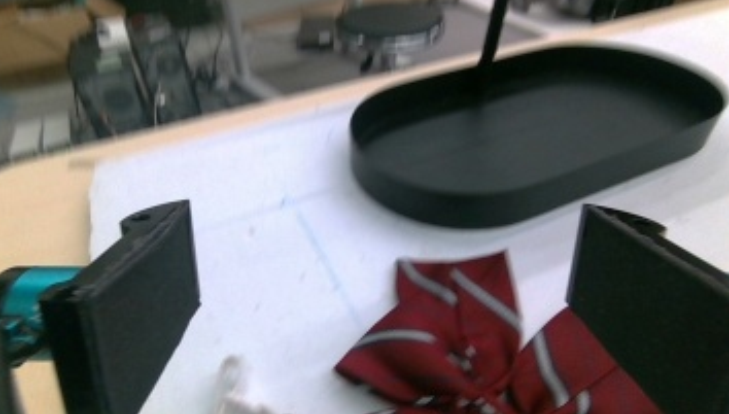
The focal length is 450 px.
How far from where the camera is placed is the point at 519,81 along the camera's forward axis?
42.6cm

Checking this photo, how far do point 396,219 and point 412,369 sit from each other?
0.115 meters

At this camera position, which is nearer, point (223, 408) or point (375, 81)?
point (223, 408)

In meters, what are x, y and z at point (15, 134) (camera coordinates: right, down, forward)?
(-1.115, -0.230, 1.350)

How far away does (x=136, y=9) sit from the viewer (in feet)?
7.634

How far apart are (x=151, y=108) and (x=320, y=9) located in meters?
1.409

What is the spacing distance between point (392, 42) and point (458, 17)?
1557mm

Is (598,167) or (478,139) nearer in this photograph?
(598,167)

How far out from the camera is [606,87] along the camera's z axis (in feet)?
1.370

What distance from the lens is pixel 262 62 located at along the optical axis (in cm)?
209.1

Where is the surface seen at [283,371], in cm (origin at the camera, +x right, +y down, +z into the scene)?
(-3.9, 7.8, 21.0)

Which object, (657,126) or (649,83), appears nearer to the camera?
(657,126)

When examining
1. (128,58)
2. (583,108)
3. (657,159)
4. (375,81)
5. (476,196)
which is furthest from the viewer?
(128,58)

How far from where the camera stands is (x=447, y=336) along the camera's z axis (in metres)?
0.212

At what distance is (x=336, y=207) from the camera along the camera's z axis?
30.1 centimetres

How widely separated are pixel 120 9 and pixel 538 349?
266.4 centimetres

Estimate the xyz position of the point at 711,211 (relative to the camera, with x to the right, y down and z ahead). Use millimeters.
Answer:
(216, 3, 291)

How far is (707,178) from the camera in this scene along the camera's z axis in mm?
316

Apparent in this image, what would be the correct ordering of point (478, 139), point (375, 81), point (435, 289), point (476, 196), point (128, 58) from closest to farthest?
point (435, 289) < point (476, 196) < point (478, 139) < point (375, 81) < point (128, 58)

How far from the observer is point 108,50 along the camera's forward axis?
1.316m

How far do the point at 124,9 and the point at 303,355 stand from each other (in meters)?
2.647

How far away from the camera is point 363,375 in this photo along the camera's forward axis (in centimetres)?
19.6

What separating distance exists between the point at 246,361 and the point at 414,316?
0.278 ft
